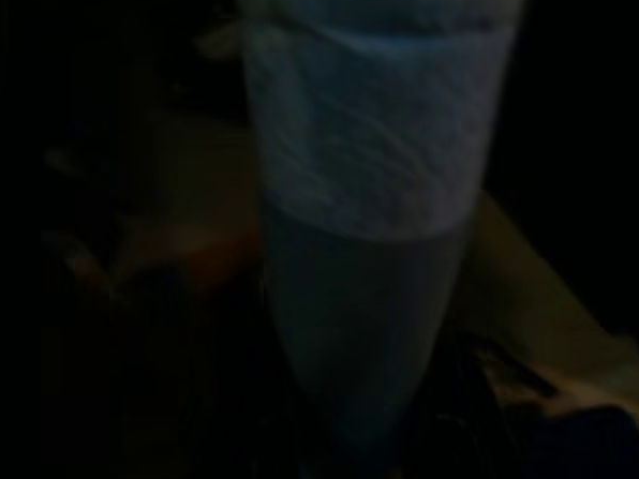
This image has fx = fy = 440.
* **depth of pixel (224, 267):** 81 cm
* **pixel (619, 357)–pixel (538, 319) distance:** 14 cm
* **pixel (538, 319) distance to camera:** 80 cm
